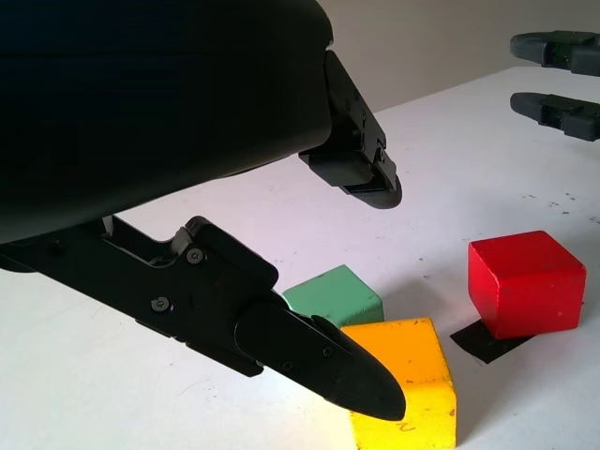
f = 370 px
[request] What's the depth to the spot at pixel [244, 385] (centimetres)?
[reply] about 24.5 cm
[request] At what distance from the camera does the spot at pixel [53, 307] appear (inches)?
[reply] about 14.9 in
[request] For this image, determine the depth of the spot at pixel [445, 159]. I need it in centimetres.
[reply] about 47.8 cm
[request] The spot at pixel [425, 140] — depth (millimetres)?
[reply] about 546 mm
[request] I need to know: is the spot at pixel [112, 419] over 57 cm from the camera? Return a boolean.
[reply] false
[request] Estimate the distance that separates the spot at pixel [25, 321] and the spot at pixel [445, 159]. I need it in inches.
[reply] about 20.2 in
